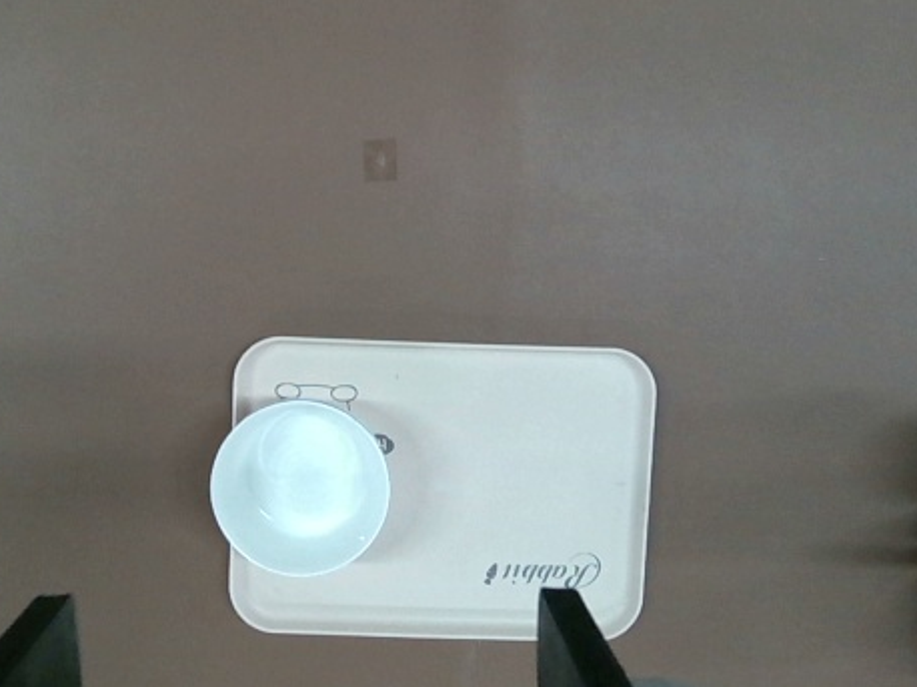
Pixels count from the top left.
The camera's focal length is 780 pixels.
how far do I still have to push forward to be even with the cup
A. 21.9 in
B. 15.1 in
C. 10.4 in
B. 15.1 in
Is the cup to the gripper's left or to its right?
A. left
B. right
A. left
